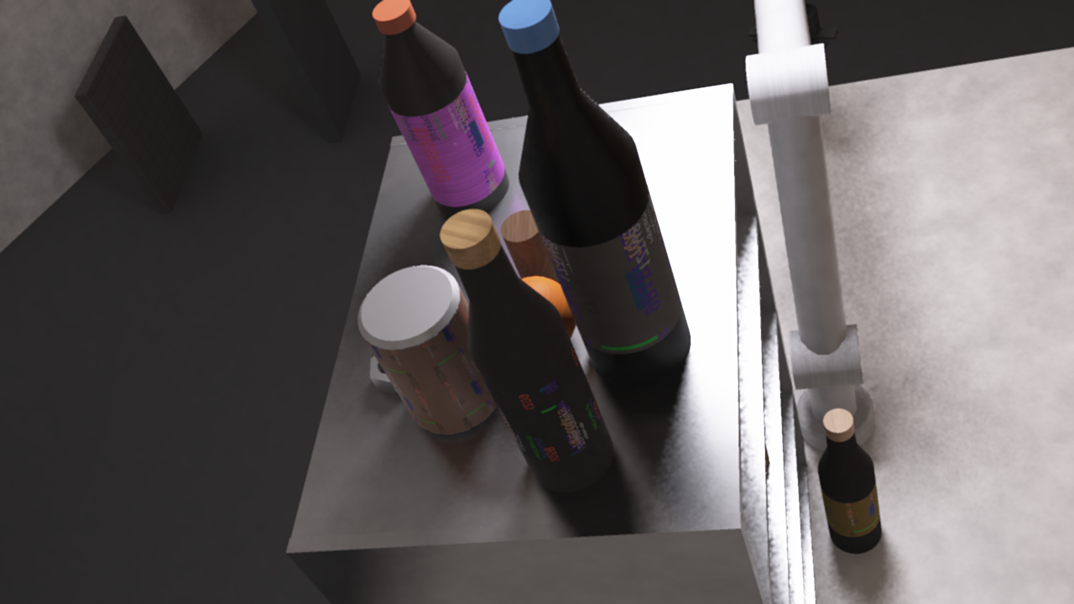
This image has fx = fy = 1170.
Input: Estimate depth: the cylinder @ x=527, y=247. No need to be exact. Answer in a sentence.
Output: It's roughly 3 ft from the lens.
Input: I'd like the distance from the camera to the surface at x=867, y=445. No need to be exact. Tell me briefly.
Output: 5 ft or so.
Input: Determine the additional camera distance of the surface at x=32, y=0 over the bottle @ x=848, y=486. No need to be exact. Answer in a sentence.
Output: My estimate is 7 ft.
Input: Where along the depth axis is the surface at x=682, y=579, counting from the camera? No need to be exact. Tell me briefly.
Output: About 3 ft.
Input: Depth reading at the surface at x=1003, y=169? No need to be exact. Tell me briefly.
Output: Around 5 ft.
Input: Quick one: depth of the surface at x=823, y=246? No need to be exact. Answer in a sentence.
Output: I'd say 4 ft.
